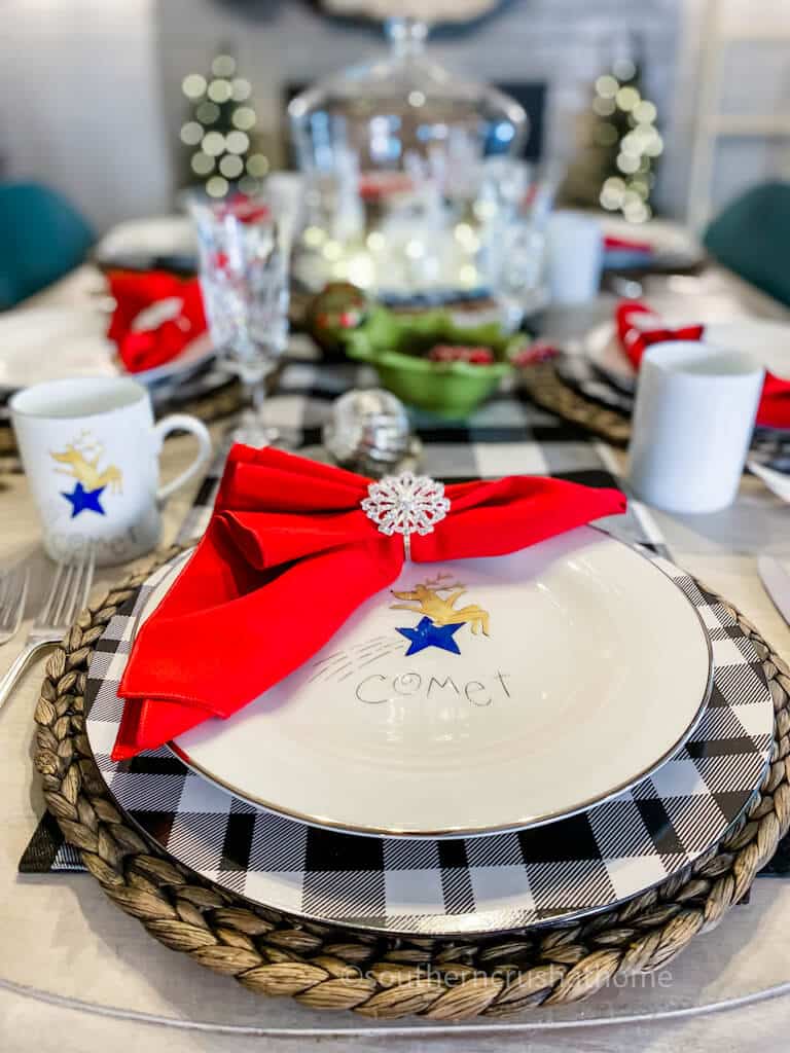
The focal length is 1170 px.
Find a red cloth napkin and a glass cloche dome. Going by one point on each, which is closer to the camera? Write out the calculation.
Red cloth napkin: at (302, 580), depth ≈ 62.3 cm
Glass cloche dome: at (398, 168), depth ≈ 150.9 cm
Depths: 62.3 < 150.9
Answer: red cloth napkin
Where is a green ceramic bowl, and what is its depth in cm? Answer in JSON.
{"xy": [424, 373], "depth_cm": 90.4}
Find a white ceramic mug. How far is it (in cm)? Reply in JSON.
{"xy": [98, 464], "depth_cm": 72.1}
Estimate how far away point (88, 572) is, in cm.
73.1
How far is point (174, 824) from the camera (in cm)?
54.9
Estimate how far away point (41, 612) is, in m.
0.695
